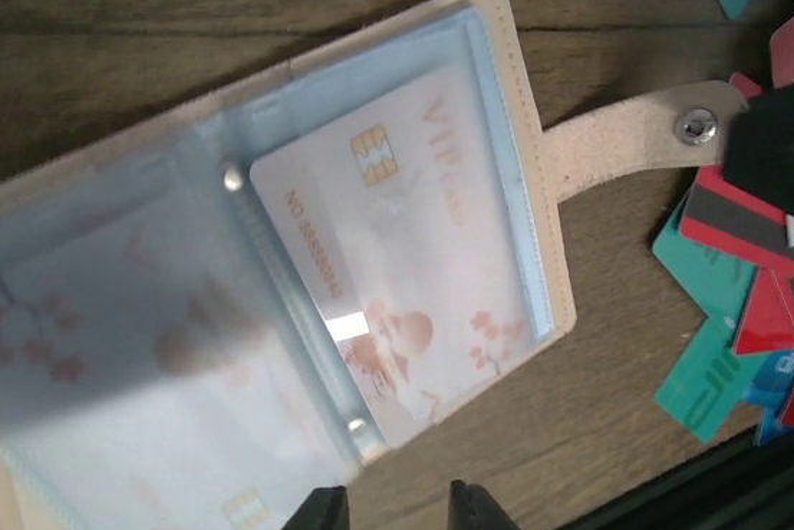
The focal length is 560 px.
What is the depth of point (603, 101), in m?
0.16
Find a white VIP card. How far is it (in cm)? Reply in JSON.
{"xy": [385, 204], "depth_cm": 13.2}
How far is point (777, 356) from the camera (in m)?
0.26
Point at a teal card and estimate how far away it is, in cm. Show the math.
Position in the image: (708, 381)
Endpoints: (680, 423), (730, 349)
Apparent span = sqrt((730 - 680)^2 + (423 - 349)^2) = 89 px
Actual span ≈ 3.8 cm
Depth = focal length * actual span / apparent span = 560 * 3.8 / 89 = 23.9 cm
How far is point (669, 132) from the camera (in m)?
0.15
